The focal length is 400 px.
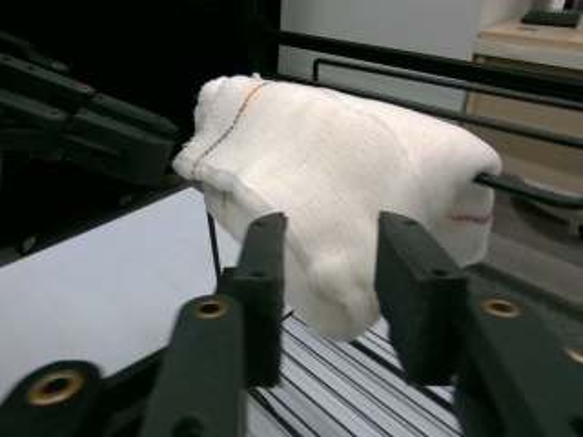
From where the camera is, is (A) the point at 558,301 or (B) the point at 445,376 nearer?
(B) the point at 445,376

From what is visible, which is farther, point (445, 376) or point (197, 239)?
point (197, 239)

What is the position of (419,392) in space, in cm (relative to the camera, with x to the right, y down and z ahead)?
(11.4, 15.5, 34.9)

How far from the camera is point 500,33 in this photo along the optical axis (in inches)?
45.15

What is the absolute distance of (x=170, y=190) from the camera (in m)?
1.92

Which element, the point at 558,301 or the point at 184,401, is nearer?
the point at 184,401

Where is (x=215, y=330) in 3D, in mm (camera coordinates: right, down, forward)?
(-12, 18, 62)

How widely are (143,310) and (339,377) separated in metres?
0.23

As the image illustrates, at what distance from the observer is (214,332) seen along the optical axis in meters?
0.06

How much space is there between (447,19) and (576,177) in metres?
0.67

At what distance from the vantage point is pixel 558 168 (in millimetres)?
1278

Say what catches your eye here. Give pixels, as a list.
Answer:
- towel [332,173]

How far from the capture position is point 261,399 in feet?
1.14

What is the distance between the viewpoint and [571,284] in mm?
1317

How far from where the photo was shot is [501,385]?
0.05 m

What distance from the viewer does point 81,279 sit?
47.8cm

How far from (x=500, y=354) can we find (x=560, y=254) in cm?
169.7

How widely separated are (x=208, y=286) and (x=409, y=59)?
2.792ft
